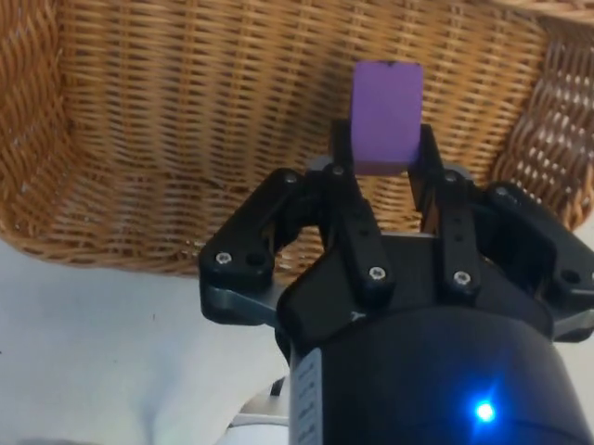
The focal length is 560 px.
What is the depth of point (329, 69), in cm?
28.2
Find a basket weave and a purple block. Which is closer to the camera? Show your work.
Basket weave: pixel (149, 110), depth ≈ 29.2 cm
Purple block: pixel (386, 102), depth ≈ 21.1 cm
Comparison: 21.1 < 29.2
Closer: purple block
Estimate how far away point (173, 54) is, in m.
0.273
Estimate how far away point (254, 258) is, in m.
0.158
